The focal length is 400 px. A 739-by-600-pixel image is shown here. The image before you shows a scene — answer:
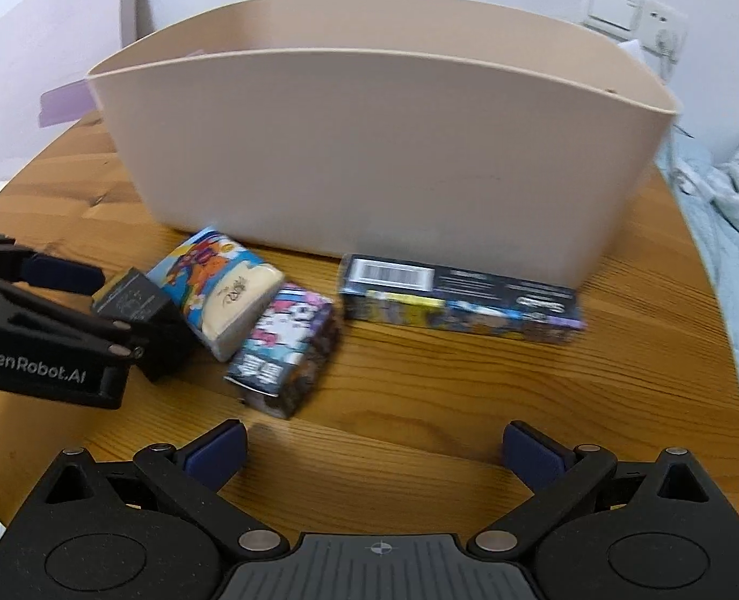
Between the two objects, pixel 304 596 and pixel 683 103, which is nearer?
pixel 304 596

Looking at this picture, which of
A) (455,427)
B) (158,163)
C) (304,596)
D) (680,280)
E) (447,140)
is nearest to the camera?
(304,596)

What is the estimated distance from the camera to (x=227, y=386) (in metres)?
0.170

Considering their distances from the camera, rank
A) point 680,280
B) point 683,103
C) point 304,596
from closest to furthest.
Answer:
1. point 304,596
2. point 680,280
3. point 683,103

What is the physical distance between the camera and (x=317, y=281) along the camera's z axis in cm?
20.7

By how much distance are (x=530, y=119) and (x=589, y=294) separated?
0.125 meters

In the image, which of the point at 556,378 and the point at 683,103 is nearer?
the point at 556,378

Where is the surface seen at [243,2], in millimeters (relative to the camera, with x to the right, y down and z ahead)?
(-107, -253, 257)

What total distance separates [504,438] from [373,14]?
0.310 meters

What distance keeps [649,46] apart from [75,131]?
0.849 m

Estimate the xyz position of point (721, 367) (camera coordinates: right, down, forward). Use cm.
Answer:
(21.2, 3.5, 17.0)

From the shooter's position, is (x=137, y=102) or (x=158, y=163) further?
(x=158, y=163)

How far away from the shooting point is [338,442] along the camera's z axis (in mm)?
154

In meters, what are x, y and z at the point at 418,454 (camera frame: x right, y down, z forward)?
(0.019, 0.061, 0.150)

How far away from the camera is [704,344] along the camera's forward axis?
0.181m

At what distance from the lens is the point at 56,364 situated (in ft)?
0.321

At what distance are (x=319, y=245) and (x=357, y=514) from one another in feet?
0.413

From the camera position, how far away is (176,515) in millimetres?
63

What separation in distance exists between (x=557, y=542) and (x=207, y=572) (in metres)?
0.054

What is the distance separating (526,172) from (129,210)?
27.3cm

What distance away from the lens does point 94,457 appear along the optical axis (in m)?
0.144

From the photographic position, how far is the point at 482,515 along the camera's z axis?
0.435 ft

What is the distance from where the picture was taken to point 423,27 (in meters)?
0.260
